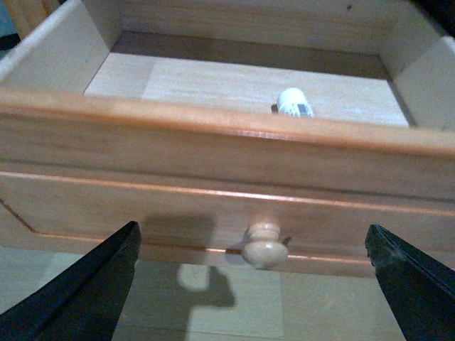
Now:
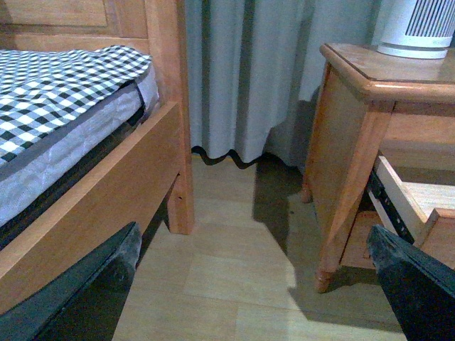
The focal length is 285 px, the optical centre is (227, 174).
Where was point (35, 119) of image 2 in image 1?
out of view
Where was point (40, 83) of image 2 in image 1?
out of view
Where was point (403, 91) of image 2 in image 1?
out of view
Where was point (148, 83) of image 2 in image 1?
out of view
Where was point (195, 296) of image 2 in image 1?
hidden
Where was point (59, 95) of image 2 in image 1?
out of view
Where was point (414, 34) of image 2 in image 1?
out of view
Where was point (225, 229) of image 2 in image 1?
hidden
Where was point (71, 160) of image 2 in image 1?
out of view
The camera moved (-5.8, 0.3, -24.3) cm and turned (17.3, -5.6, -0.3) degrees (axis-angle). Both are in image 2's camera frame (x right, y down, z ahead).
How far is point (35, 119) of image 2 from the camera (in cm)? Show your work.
In image 1: out of view, so can't triangulate
Depth by eye ≈ 27.1 cm
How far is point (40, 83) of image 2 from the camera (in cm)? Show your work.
In image 1: out of view, so can't triangulate
Depth by eye ≈ 33.1 cm
